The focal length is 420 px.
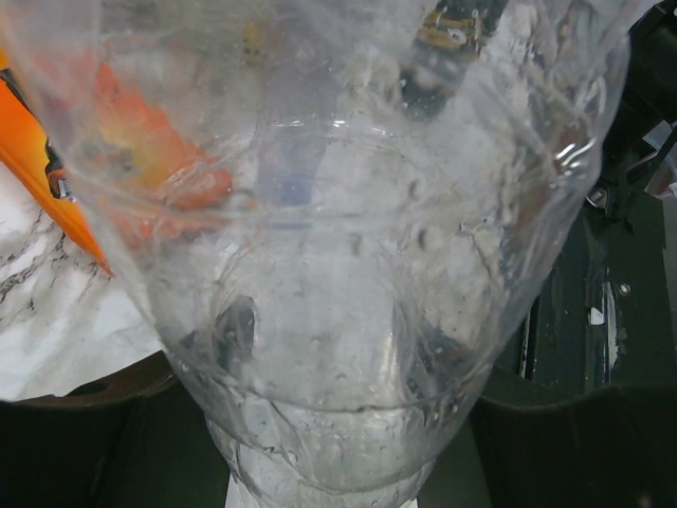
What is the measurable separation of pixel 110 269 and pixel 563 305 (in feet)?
1.128

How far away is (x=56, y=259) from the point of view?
0.263 m

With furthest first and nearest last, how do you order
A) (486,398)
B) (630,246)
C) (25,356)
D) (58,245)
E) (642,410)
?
(630,246) → (58,245) → (25,356) → (486,398) → (642,410)

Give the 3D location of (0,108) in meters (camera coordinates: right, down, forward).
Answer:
(-0.233, -0.103, 0.280)

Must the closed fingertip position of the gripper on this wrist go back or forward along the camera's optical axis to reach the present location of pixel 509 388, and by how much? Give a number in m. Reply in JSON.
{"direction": "back", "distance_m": 0.076}

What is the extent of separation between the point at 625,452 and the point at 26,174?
1.084 ft

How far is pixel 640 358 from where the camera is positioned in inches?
12.92

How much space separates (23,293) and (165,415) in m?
0.238

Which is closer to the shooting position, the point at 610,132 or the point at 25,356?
the point at 25,356

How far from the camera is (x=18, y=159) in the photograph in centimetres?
26.7

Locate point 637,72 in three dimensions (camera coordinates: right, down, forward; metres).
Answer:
(0.258, -0.162, 0.356)

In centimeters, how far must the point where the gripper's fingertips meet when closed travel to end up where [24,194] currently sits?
25.3

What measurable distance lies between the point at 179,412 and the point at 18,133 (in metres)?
0.292

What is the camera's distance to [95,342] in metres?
0.245

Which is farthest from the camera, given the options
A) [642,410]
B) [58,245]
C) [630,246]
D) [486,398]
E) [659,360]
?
[630,246]

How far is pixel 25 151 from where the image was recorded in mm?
271

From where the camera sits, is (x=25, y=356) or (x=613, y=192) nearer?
(x=25, y=356)

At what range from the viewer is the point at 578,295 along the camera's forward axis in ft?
1.149

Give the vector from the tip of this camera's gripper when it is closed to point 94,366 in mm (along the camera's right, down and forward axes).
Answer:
(-137, 44, 90)

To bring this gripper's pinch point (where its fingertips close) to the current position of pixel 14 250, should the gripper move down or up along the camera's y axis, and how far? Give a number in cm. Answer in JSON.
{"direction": "up", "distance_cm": 2.4}

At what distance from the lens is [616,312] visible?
1.134 ft

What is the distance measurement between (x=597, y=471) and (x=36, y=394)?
275 millimetres

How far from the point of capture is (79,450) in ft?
0.170

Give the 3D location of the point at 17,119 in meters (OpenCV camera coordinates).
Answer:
(-0.221, -0.095, 0.279)

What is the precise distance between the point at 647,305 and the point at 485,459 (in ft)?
1.270

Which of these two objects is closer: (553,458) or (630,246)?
(553,458)

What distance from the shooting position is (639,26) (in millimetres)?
340
